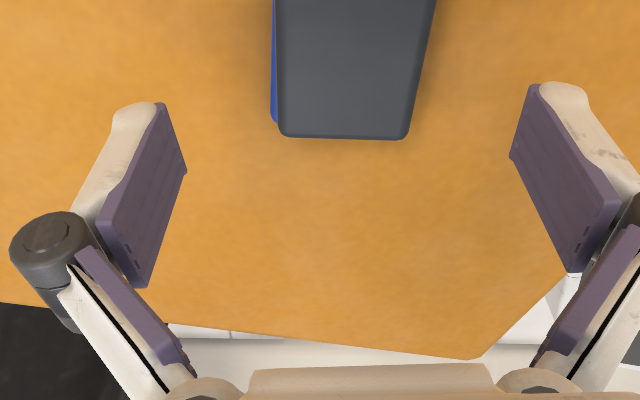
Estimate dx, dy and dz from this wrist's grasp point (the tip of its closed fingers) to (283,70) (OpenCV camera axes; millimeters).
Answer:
(-19, -23, 24)

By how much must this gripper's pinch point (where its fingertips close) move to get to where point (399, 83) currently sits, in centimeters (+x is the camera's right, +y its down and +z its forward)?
(2.0, -1.9, 2.7)

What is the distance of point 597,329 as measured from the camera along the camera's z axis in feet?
0.246

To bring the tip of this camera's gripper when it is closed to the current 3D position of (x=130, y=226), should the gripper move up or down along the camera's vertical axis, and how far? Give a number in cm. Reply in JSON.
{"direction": "down", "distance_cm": 2.6}

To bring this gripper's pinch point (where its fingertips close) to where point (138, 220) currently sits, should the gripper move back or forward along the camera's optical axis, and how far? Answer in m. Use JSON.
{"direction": "back", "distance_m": 0.026}

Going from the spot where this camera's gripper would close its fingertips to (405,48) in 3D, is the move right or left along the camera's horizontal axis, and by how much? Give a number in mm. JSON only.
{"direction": "right", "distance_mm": 20}

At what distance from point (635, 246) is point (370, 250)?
0.173 metres

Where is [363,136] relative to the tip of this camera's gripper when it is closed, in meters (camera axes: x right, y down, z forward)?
(0.009, -0.003, 0.043)

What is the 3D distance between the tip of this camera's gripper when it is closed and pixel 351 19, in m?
0.037

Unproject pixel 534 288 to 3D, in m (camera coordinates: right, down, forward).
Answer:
(0.126, 0.052, 0.280)

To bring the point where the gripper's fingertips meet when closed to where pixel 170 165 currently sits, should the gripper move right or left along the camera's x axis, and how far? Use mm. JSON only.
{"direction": "left", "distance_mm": 48}

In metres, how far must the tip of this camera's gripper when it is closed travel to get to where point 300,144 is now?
0.071

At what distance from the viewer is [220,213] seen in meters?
0.234

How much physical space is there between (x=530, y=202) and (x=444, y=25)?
0.105 metres

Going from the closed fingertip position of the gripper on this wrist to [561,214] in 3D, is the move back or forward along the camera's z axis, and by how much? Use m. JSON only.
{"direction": "back", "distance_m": 0.025}

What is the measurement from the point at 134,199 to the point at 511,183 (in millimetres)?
173

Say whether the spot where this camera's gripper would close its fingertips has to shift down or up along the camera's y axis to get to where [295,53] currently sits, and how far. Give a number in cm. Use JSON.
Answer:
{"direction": "up", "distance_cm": 2.7}

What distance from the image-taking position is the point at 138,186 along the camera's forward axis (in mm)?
109

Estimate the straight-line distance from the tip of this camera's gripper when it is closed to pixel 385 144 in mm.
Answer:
73

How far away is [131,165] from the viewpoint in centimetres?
10.9
